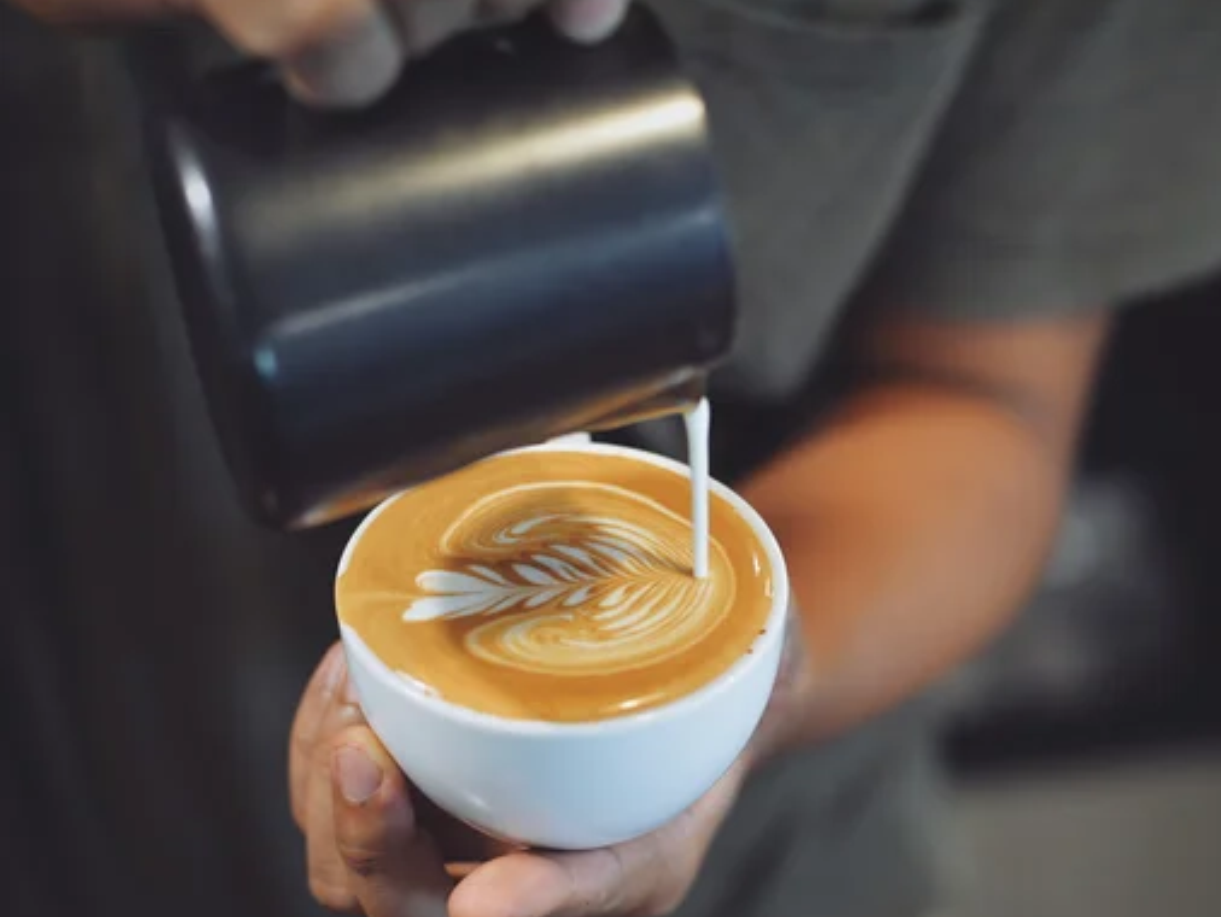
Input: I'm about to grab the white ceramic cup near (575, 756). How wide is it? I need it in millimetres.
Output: 90 mm
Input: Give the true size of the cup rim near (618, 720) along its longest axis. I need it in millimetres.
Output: 100 mm
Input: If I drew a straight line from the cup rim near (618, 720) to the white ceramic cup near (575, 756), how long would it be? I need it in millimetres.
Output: 13 mm
